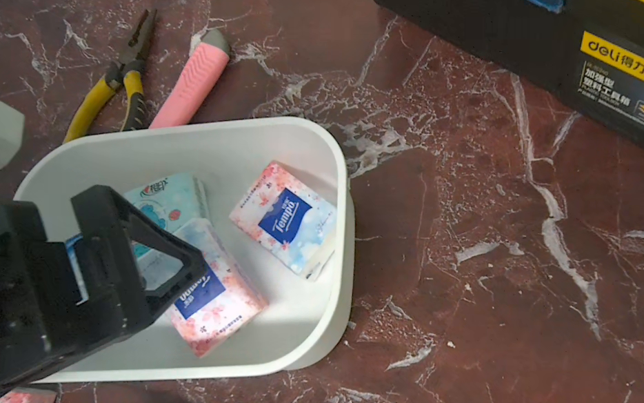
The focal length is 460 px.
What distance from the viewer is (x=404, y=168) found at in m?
0.374

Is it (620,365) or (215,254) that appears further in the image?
(215,254)

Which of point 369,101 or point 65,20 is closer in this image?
point 369,101

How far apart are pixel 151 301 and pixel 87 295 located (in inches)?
1.12

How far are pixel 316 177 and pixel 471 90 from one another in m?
0.148

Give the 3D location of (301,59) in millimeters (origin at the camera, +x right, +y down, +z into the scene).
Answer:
(-13, -119, 455)

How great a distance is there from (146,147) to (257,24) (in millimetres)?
172

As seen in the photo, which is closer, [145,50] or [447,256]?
[447,256]

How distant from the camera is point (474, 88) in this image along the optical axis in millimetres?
383

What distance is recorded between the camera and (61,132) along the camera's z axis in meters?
0.510

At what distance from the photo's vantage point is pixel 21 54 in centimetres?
57.5

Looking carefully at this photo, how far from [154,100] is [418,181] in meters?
0.267

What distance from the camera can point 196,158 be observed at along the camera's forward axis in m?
0.392

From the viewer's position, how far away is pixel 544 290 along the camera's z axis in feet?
0.973

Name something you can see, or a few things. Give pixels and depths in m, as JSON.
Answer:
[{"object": "pink bar", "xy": [192, 80], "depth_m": 0.463}, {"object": "box", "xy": [209, 128], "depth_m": 0.365}]

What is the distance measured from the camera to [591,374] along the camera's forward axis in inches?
10.41

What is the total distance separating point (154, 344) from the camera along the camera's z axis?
368 mm

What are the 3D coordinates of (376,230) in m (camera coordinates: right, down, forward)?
(0.044, 0.021, 0.359)
